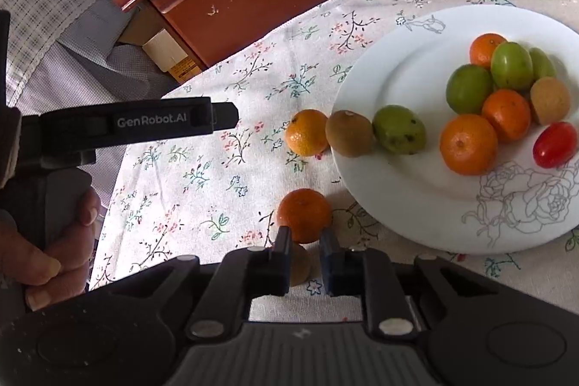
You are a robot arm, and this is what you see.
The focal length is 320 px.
which way should the orange at 469,142 move sideways to be horizontally centered in the image? one word please.
Answer:
left
which way must the red tomato at 555,146 travel sideways to end up centred in the photo?
Answer:
left
which way does the white plate at 519,206 need to move to get to the kiwi at 349,134? left or right?
Answer:
left
